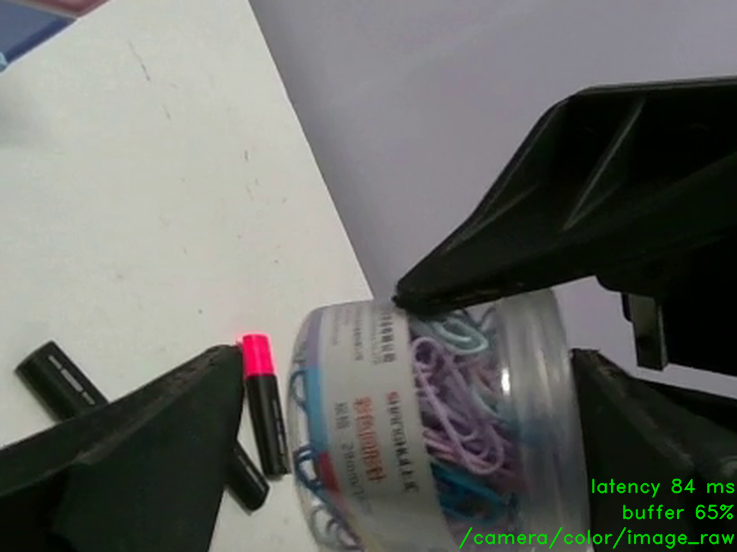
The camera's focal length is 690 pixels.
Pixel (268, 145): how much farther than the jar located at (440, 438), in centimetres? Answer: Pixel (268, 145) sits 59.7 cm further back.
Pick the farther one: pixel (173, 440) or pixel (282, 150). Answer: It would be pixel (282, 150).
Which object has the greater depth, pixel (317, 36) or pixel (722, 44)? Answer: The more distant is pixel (317, 36).
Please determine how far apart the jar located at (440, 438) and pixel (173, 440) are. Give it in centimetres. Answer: Somewhere around 4.6 cm.
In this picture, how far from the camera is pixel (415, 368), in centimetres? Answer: Pixel (415, 368) sits about 13.0 cm away.
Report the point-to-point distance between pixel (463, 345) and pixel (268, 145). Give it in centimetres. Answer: I get 62.1 cm.
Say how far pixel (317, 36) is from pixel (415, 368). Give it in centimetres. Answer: Straight line: 80.5 cm.
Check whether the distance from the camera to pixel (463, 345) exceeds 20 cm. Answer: No.
